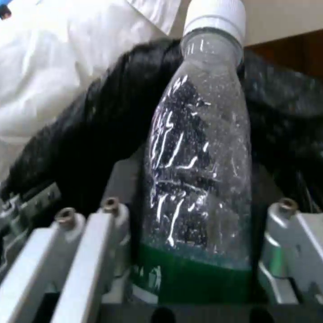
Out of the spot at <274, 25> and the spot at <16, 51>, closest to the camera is the spot at <16, 51>.
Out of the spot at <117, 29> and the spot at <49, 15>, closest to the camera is the spot at <49, 15>.
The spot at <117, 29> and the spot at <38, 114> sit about 23.3 centimetres from each other.
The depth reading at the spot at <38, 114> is 47.0 centimetres.
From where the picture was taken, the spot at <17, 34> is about 46.2 centimetres away.
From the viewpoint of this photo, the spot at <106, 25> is 50.7 centimetres away.
